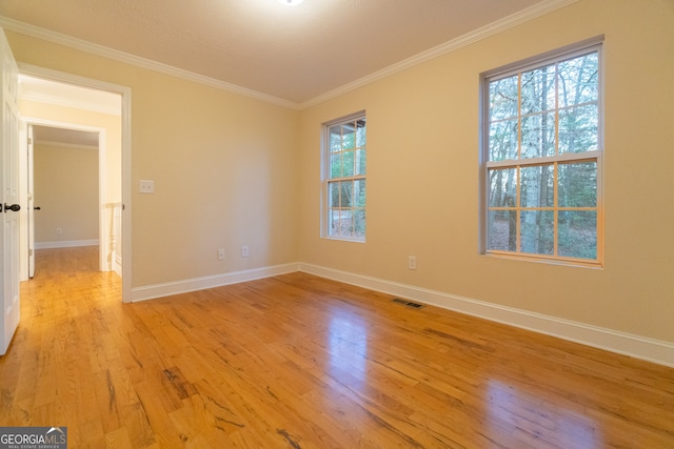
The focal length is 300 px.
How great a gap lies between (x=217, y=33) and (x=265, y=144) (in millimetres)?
1550

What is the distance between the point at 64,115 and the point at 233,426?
482 centimetres

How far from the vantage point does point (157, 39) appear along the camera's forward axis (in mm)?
2561

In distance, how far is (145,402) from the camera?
1.39 metres

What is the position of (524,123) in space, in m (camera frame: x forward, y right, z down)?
(2.35, 1.48, -0.80)

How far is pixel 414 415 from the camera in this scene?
1.32 m

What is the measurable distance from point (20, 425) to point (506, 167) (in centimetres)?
322

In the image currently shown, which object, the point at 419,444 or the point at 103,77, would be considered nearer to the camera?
the point at 419,444

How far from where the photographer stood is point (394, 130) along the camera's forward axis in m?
3.10

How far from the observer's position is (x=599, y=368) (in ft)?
5.60

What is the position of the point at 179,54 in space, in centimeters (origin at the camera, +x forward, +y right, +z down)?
(281, -148, -161)

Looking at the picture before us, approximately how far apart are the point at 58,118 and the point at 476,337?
5.49 meters

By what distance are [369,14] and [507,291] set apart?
93.5 inches

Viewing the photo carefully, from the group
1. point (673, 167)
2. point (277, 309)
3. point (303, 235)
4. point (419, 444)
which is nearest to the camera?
point (419, 444)

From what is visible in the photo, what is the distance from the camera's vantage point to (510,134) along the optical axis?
2438 millimetres

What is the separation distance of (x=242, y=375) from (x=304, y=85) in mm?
3141

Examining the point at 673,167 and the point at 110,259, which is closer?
the point at 673,167

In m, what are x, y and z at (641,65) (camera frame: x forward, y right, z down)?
(1.80, 1.84, -0.96)

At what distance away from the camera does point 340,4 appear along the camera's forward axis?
6.92 feet

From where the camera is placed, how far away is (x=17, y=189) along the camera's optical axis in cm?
230

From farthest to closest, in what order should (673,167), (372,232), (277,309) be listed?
(372,232)
(277,309)
(673,167)

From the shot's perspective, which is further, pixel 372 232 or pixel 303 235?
pixel 303 235

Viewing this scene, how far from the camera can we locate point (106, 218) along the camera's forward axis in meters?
4.31
